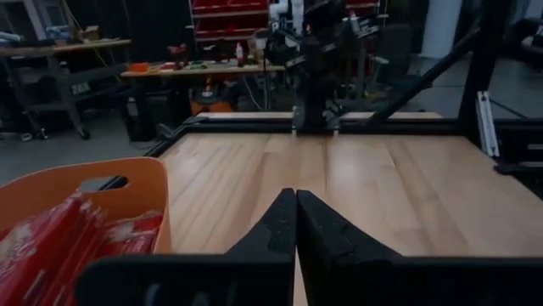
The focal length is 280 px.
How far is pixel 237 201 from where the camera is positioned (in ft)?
1.483

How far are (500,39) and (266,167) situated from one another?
51.9 cm

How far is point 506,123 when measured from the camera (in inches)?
25.34

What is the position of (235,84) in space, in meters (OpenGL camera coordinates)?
(-0.403, 0.750, -2.922)

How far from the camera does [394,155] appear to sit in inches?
22.78

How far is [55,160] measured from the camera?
250.4cm

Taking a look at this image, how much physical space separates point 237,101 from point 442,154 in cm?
260.8

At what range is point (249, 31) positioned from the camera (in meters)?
3.230

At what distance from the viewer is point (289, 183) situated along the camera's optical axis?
49.8 centimetres

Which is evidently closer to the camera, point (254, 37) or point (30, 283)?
point (30, 283)

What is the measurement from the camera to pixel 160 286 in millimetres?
35

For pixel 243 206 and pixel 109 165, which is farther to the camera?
pixel 243 206

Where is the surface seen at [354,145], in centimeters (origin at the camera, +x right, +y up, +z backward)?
(18.4, 2.1, -62.7)

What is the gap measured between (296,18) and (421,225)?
2.202 metres

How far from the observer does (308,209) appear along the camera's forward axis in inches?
3.36

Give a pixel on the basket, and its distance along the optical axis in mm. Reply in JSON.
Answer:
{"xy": [146, 189], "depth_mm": 365}

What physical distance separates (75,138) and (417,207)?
11.612 ft

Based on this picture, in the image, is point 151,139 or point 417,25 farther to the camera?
point 417,25
